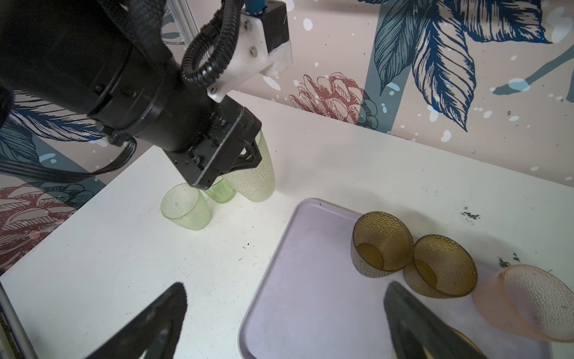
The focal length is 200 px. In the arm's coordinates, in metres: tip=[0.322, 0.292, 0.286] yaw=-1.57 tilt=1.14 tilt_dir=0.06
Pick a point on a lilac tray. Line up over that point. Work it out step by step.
Lilac tray: at (315, 314)
Going straight down, the gripper lands at: (308, 329)
Gap right in the image: about 0.014 m
Gap up in the image: about 0.018 m
Image right, in the arm's axes = (cos(yaw), sin(yaw)) = (cos(-1.57), sin(-1.57)) = (0.001, -1.000)
Image up, in the arm's axes = (-sin(yaw), cos(yaw)) = (1.000, 0.001)
Move = gap right * image right + gap up * image up = 0.014 * (0.001, -1.000) + 0.018 * (1.000, 0.001) = (0.018, -0.014) m
New position = tip + move = (0.322, 0.292) + (0.018, -0.014) = (0.340, 0.278) m
Distance to move = sqrt(0.018^2 + (-0.014)^2) = 0.023 m
Lined up before moving (within 0.02 m)? 0.023 >= 0.02, so no
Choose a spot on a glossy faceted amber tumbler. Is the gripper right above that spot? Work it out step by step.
Glossy faceted amber tumbler: at (381, 243)
Going straight down, the gripper lands at: (308, 329)
Gap right in the image: about 0.131 m
Gap up in the image: about 0.106 m
Image right, in the arm's axes = (cos(yaw), sin(yaw)) = (cos(-1.57), sin(-1.57)) = (0.001, -1.000)
Image up, in the arm's axes = (-sin(yaw), cos(yaw)) = (1.000, 0.001)
Move = gap right * image right + gap up * image up = 0.131 * (0.001, -1.000) + 0.106 * (1.000, 0.001) = (0.106, -0.131) m
New position = tip + move = (0.322, 0.292) + (0.106, -0.131) = (0.428, 0.161) m
Distance to move = sqrt(0.106^2 + (-0.131)^2) = 0.169 m
Lined up (within 0.02 m)? 0.169 >= 0.02, so no
